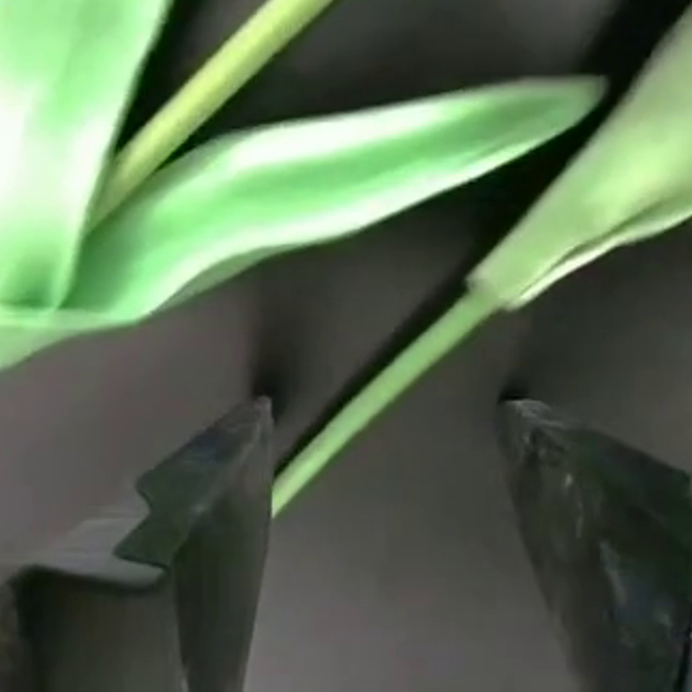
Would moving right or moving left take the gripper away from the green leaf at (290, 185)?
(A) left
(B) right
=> B
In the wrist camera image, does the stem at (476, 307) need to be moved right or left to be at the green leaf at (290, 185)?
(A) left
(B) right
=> A
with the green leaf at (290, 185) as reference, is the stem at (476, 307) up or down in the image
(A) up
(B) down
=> B
